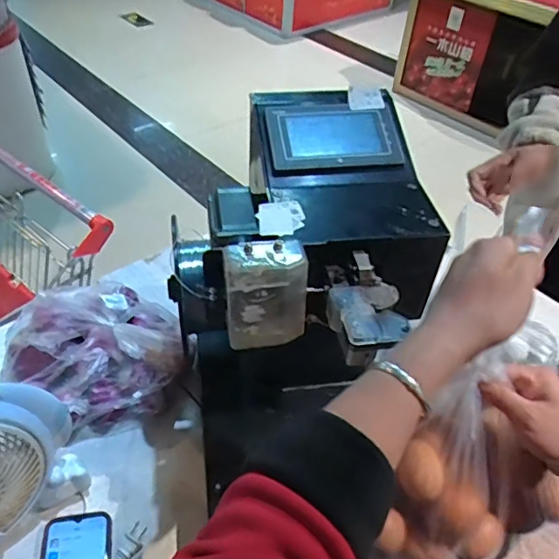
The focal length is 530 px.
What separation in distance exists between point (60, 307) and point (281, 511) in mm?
574

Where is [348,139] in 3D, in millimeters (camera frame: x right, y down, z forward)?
(69, -141, 543)

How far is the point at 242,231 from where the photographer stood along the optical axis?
513 mm

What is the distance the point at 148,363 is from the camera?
76.4 cm

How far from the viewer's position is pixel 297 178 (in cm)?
51.8

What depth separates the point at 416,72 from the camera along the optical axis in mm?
2682

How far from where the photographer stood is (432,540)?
47.0cm

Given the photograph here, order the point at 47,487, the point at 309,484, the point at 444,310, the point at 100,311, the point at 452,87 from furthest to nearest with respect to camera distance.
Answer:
the point at 452,87 > the point at 100,311 > the point at 47,487 > the point at 444,310 > the point at 309,484

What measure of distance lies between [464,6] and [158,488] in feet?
7.587

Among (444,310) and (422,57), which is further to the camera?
(422,57)

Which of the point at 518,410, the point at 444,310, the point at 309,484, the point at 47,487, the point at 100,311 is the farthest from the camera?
the point at 100,311

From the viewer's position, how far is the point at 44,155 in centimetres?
239.3

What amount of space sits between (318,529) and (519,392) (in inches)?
9.59

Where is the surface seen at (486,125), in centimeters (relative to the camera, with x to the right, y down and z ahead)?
(98.2, -73.0, 256.9)

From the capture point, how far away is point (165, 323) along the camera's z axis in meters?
0.749

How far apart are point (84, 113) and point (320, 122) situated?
2.273 metres

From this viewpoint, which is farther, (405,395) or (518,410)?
(518,410)

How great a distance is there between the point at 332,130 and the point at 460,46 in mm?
2229

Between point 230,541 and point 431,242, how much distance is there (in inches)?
11.92

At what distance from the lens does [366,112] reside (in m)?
0.561

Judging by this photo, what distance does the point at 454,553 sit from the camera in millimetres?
466

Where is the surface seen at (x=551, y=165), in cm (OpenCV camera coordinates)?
(40.6, -17.0, 81.0)

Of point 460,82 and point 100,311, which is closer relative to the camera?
point 100,311
